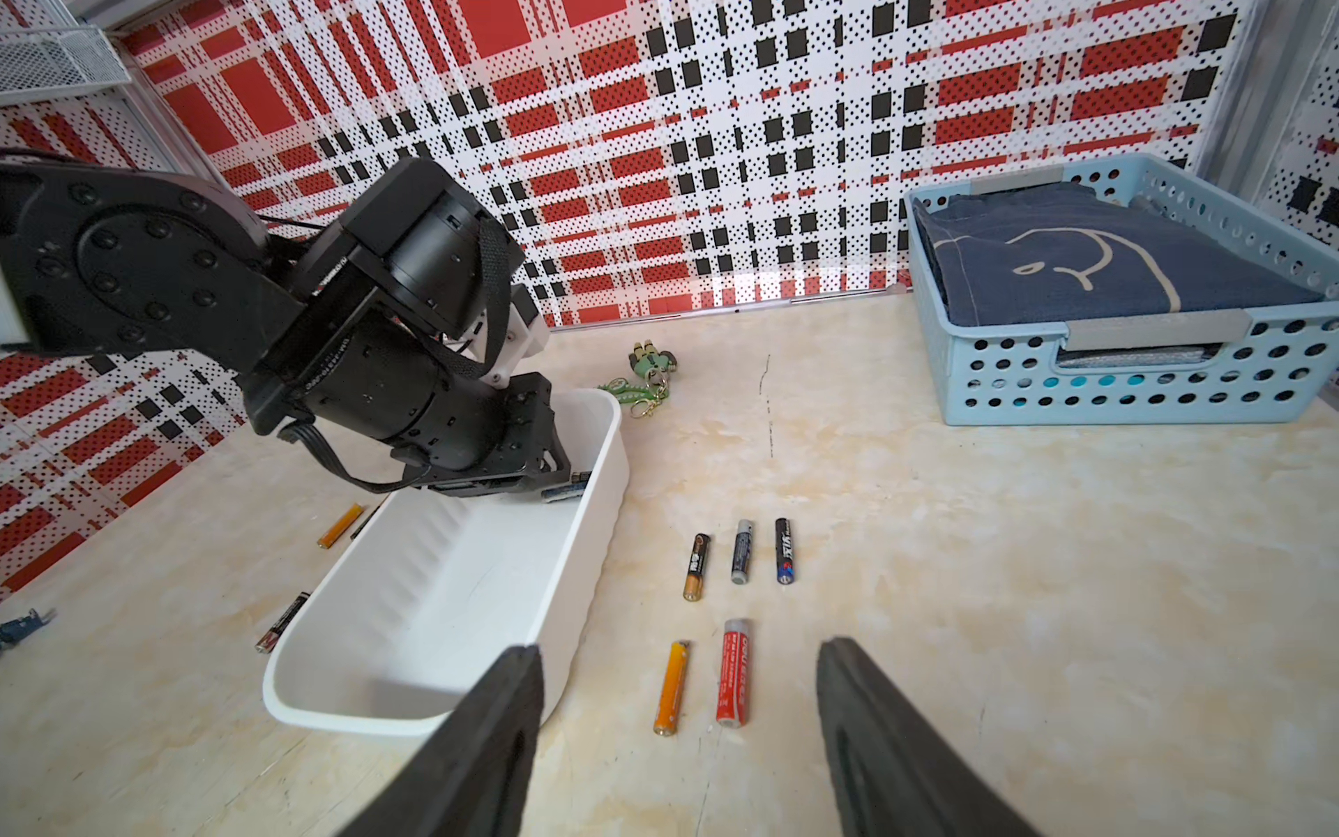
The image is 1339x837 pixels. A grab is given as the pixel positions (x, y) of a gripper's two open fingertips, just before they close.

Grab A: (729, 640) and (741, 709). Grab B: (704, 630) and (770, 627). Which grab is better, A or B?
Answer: B

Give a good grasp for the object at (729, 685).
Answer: [[704, 670], [767, 675]]

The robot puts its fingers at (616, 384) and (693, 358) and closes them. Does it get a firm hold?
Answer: Yes

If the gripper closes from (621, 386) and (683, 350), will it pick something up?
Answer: Yes

